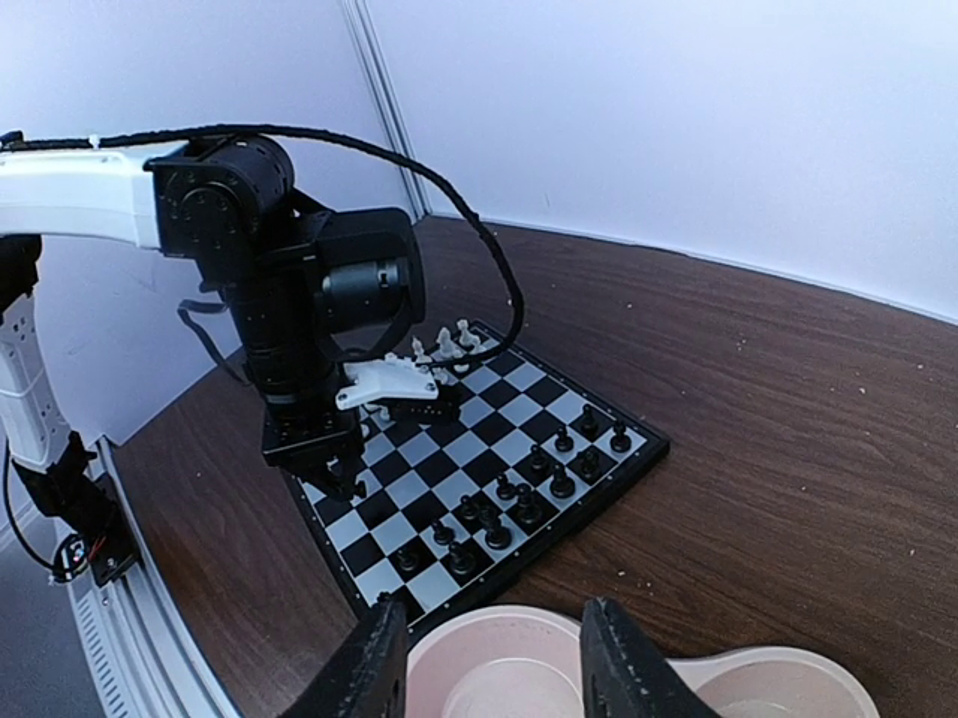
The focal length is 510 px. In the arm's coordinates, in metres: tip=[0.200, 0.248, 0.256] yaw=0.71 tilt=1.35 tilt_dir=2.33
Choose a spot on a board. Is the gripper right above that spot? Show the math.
Board: pixel (421, 470)
Spot straight below the gripper: below the image
Error right in the image ≈ -0.117 m
Error up in the image ≈ 0.248 m
Image right, in the arm's axes = (cos(yaw), sin(yaw)) = (cos(0.71), sin(0.71)) = (0.758, 0.652)
Image up, in the arm's axes = (-sin(yaw), cos(yaw)) = (-0.652, 0.758)
Move = error right × image right + error up × image up = -0.117 × (0.758, 0.652) + 0.248 × (-0.652, 0.758) = (-0.250, 0.112) m
Goal = tip + move = (0.200, 0.248) + (-0.250, 0.112) = (-0.050, 0.360) m
Length of the move = √((-0.250)² + 0.112²) = 0.274 m
Lined up (within 0.02 m)? 0.274 ≥ 0.02, so no
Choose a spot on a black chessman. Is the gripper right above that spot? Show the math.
Black chessman: pixel (620, 442)
Spot straight below the gripper: below the image
Error right in the image ≈ 0.055 m
Error up in the image ≈ 0.237 m
Image right, in the arm's axes = (cos(yaw), sin(yaw)) = (cos(0.71), sin(0.71)) = (0.758, 0.652)
Image up, in the arm's axes = (-sin(yaw), cos(yaw)) = (-0.652, 0.758)
Move = error right × image right + error up × image up = 0.055 × (0.758, 0.652) + 0.237 × (-0.652, 0.758) = (-0.113, 0.216) m
Goal = tip + move = (0.200, 0.248) + (-0.113, 0.216) = (0.087, 0.464) m
Length of the move = √((-0.113)² + 0.216²) = 0.244 m
Lined up (within 0.02 m)? 0.244 ≥ 0.02, so no
